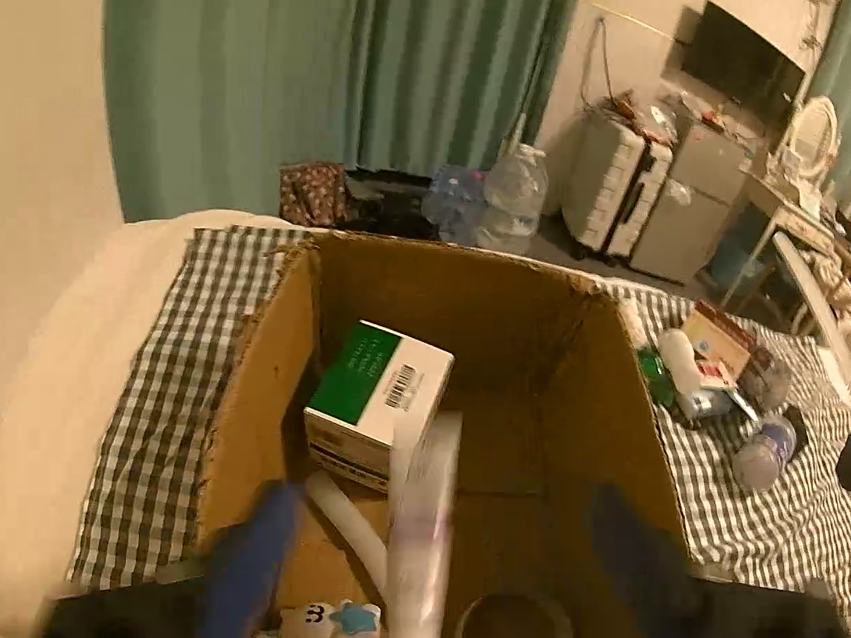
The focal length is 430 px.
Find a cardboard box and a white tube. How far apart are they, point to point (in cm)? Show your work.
Cardboard box: pixel (384, 376), depth: about 28.6 cm
White tube: pixel (323, 491), depth: about 29.6 cm
Gap across the image: about 9.8 cm
Depth gap = 29.6 - 28.6 = 1.0 cm
Distance = sqrt(gap across the image^2 + depth gap^2) = sqrt(9.8^2 + 1.0^2) = 9.9 cm
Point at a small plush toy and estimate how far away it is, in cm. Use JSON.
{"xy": [315, 635], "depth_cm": 20.1}
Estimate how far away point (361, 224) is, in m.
1.47
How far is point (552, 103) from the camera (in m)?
1.64
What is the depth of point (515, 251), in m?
1.66
